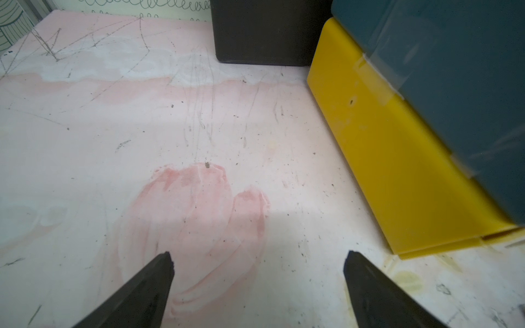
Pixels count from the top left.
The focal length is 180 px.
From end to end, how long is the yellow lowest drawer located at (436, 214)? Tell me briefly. It's about 20.2 centimetres long.
